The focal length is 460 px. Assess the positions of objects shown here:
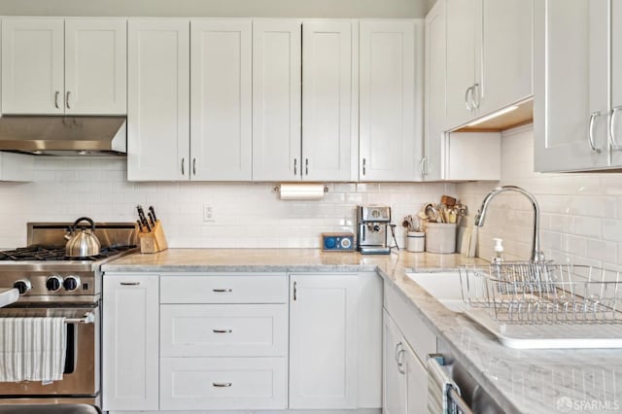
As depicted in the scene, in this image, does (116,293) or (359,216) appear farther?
(359,216)

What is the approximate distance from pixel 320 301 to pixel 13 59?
93.2 inches

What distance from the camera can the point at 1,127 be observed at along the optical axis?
8.94 feet

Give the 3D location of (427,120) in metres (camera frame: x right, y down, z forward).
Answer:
(0.71, -0.53, 2.79)

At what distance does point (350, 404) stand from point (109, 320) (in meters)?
1.39

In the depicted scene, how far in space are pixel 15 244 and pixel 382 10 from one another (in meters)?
2.96

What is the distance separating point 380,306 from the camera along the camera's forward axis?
98.0 inches

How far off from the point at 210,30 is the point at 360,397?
2334 mm

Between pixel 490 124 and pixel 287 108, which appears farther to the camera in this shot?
pixel 287 108

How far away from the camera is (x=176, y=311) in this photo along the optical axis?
2486mm

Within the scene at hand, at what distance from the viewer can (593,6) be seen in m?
1.13

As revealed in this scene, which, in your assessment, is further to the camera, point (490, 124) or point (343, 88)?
point (343, 88)

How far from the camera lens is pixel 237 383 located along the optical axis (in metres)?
2.50

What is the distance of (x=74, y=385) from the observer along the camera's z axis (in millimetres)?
2396

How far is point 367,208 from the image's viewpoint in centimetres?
291

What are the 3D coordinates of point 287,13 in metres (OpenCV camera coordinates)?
(-0.16, -1.30, 3.07)

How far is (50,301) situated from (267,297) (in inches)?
44.8

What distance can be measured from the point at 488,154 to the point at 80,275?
2.27 metres

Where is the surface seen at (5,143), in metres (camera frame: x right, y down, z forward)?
(-1.74, -0.36, 2.60)

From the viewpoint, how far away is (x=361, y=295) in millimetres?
2496

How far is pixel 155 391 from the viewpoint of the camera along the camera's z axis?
2.49 m
